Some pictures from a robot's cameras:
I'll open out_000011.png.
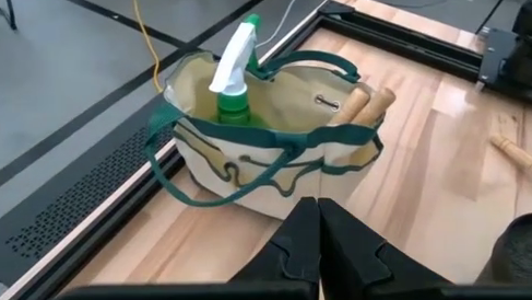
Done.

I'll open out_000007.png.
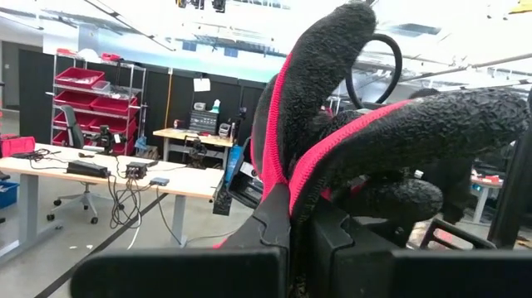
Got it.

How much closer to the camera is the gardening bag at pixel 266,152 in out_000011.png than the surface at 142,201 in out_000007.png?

116.5 in

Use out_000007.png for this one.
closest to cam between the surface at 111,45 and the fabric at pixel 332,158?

the fabric at pixel 332,158

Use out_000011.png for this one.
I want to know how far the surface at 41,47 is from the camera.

about 78.1 in

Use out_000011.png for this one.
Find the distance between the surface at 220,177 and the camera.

about 13.0 in

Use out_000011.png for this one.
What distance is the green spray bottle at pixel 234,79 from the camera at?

about 13.0 in

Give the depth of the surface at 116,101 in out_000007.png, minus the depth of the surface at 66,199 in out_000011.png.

149.3 in

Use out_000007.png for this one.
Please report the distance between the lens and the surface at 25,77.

about 165.2 in

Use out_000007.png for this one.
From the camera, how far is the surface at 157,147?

about 176.9 in

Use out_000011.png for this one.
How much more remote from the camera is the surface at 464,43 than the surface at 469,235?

about 11.1 in

